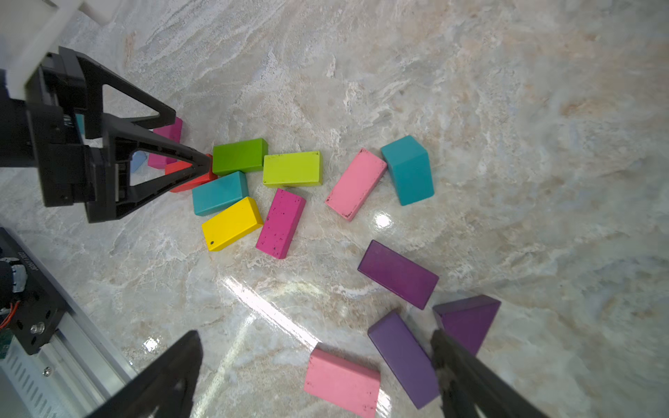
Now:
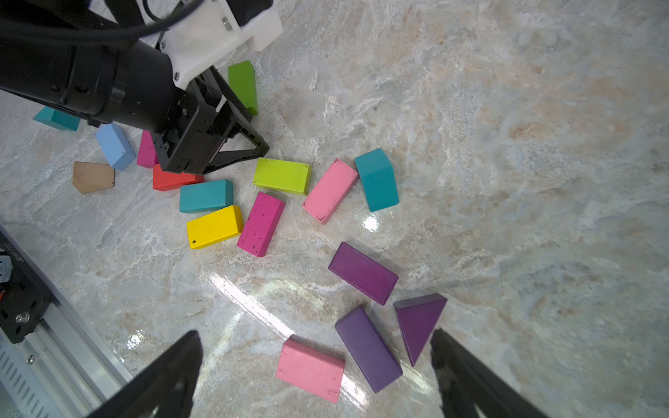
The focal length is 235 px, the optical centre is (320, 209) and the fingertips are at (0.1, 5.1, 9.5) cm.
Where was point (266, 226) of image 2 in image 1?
[287, 225]
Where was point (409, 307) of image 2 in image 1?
[456, 312]
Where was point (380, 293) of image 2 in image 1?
[418, 295]
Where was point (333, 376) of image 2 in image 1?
[368, 389]
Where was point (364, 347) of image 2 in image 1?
[401, 356]
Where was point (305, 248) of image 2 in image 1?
[330, 249]
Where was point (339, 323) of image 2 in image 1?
[372, 330]
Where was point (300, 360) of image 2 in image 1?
[330, 371]
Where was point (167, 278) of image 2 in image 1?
[182, 284]
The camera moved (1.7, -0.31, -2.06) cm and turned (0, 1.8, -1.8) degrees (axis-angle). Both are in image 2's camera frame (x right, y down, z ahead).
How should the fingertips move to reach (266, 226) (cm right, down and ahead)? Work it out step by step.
Match in image 1: (287, 225)
Lens distortion: small
With the camera's turn undone = (287, 225) rotated by (0, -1.8, 1.8) degrees = (279, 224)
Disparity in x = 279 - 266 = 13 px
Pixels from centre = 279 - 320 = -41 px
Depth = (focal length * move right - pixels from centre * move ahead) / disparity = (235 * 1.7 - (-41) * (-2.06)) / 13 = (399.5 - 84.46) / 13 = 315.04 / 13 = 24.2 cm
Right of the camera = (x - centre x) * depth / focal length = (266 - 320) * 24.2 / 235 = -5.6 cm
Down from the camera = (y - centre y) * depth / focal length = (226 - 209) * 24.2 / 235 = 1.8 cm
From the fingertips = (right, down, depth) - fingertips = (-5.6, 1.8, 24.2) - (0.1, 5.1, 9.5) = (-5.7, -3.3, 14.7) cm
Between the fingers? no
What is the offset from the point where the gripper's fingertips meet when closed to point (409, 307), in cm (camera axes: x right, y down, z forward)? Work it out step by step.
Match in image 1: (456, 312)
Lens distortion: small
With the camera's turn undone = (456, 312) rotated by (0, -1.8, 1.8) degrees = (443, 314)
Disparity in x = 443 - 409 = 34 px
Pixels from centre = 443 - 320 = 123 px
Depth = (focal length * move right - pixels from centre * move ahead) / disparity = (235 * 1.7 - 123 * (-2.06)) / 34 = (399.5 - (-253.38)) / 34 = 652.88 / 34 = 19.2 cm
Right of the camera ≈ 7.4 cm
Down from the camera ≈ 7.6 cm
From the fingertips = (right, down, depth) - fingertips = (7.4, 7.6, 19.2) - (0.1, 5.1, 9.5) = (7.3, 2.5, 9.7) cm
Between the fingers? no
